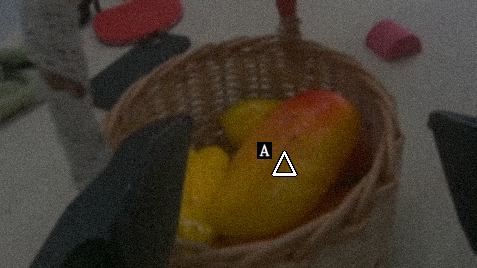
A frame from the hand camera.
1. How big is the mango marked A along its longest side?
113mm.
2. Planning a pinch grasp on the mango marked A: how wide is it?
62mm.
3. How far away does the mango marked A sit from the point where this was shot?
219mm.
